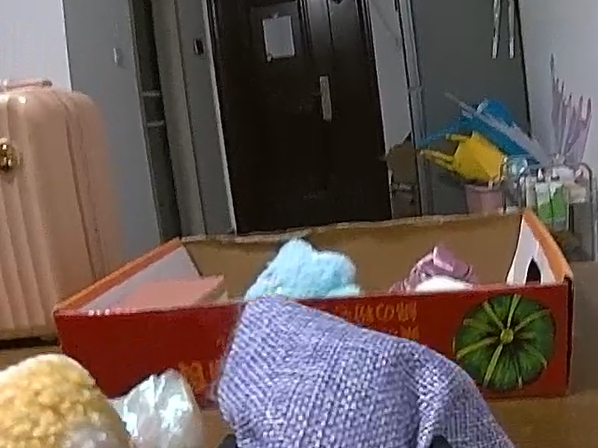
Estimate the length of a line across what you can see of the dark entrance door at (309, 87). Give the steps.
Actual size ≈ 117.9 cm
Edge pixels: (219, 99), (376, 79)
Size in the image = sqrt((376 - 219)^2 + (99 - 79)^2) = 158 px
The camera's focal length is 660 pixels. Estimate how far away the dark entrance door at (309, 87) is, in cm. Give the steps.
Distance from the camera = focal length * actual size / size in the image = 660 * 117.9 / 158 = 492.5 cm
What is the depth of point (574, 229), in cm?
201.1
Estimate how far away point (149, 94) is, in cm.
371.7
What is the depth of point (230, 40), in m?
4.616
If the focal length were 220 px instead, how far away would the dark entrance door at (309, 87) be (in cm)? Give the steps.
Distance from the camera = focal length * actual size / size in the image = 220 * 117.9 / 158 = 164.2 cm
